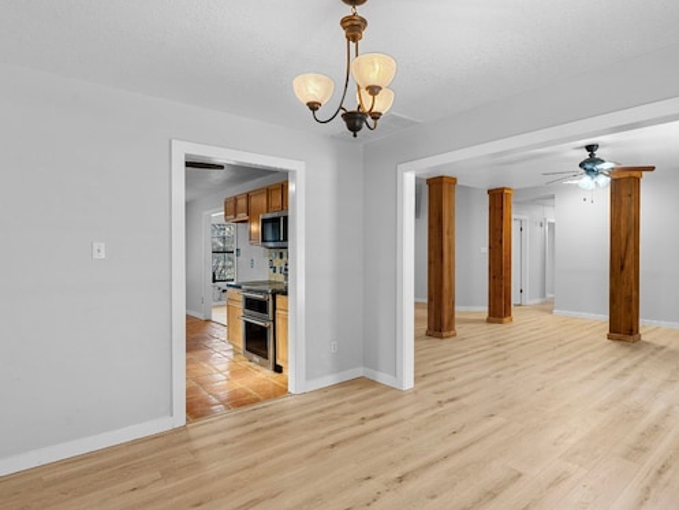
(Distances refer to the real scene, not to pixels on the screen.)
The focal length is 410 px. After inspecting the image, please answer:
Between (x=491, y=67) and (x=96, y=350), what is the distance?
10.6 ft

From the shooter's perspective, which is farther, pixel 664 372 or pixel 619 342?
pixel 619 342

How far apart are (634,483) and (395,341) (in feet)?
7.12

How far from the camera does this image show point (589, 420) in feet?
10.2

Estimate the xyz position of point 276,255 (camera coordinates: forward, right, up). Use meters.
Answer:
(5.93, -0.86, 0.00)

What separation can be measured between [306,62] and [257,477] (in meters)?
2.52

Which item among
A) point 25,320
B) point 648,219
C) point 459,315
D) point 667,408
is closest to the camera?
point 25,320

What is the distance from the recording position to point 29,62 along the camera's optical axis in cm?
268

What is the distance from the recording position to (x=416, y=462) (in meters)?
2.57

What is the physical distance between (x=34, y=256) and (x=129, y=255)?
1.71 feet

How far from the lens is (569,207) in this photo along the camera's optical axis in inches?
313

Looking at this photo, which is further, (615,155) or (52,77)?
(615,155)

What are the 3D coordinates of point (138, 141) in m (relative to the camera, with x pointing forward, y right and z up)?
(3.13, -1.44, 0.82)

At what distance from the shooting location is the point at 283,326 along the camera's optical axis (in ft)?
14.7

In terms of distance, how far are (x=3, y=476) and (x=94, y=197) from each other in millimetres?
1780

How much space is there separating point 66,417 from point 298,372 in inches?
69.1

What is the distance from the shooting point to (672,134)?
427 centimetres

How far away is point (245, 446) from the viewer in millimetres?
2910

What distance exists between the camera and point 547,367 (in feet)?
14.9

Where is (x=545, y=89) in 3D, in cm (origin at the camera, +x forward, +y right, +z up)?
(279, 144, 115)

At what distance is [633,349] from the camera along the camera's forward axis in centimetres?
523

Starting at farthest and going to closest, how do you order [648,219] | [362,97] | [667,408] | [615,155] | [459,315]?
[459,315], [648,219], [615,155], [667,408], [362,97]

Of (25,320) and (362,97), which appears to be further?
(25,320)
